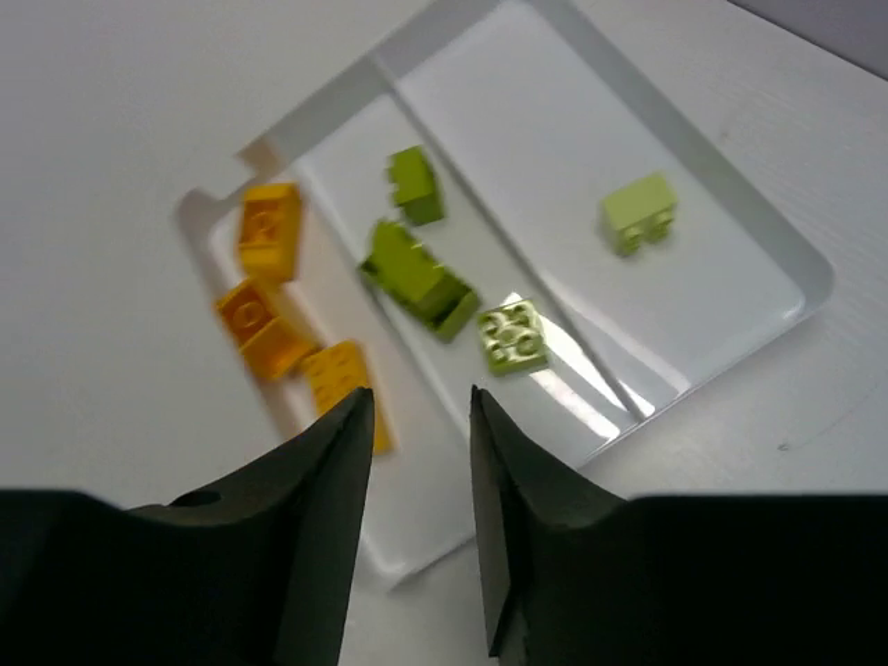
Tearing strips off a print of this image starting at its bottom, which of the orange legos or the lone green lego located at (638, 211) is torn away first?

the orange legos

When adding a border on one side to centre the orange legos, which side is left without a border, right or left?

right

Once the image is turned upside down by a half-turn rotation, is the lone green lego located at (638, 211) on the right or left of the orange legos?

left

Which direction, right or left, would the lone green lego located at (638, 211) travel in this view if relocated to the gripper's other side?

left

Cropping slivers off the image's upper edge, which object is lost sooner, the orange legos or the lone green lego located at (638, 211)?

the lone green lego

